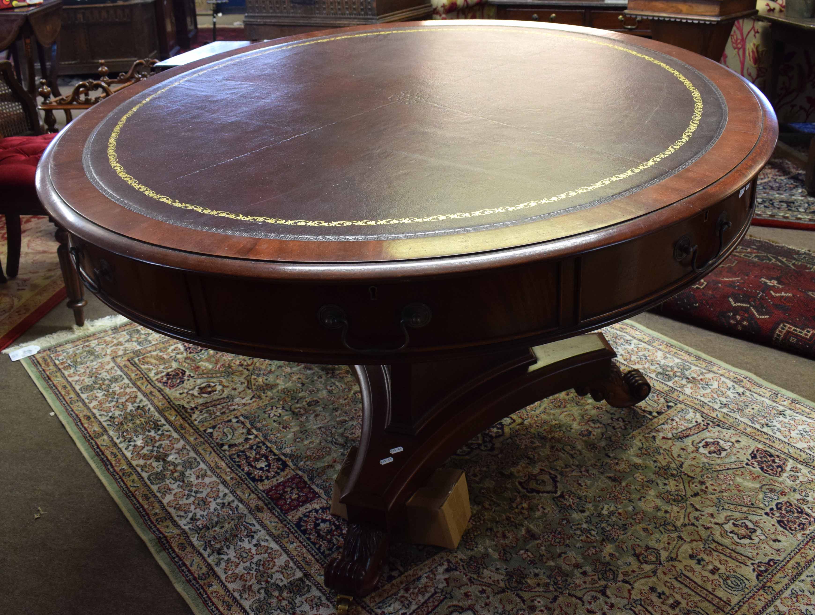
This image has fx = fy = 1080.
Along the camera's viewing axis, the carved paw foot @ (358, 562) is 1.9 metres out.
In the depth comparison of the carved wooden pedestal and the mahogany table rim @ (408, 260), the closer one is the mahogany table rim.
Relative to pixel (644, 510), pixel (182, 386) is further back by 0.5 metres.
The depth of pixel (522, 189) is 1.7 metres.
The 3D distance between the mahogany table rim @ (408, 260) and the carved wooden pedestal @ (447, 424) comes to 0.7 metres.
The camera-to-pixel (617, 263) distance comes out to 1.6 metres.
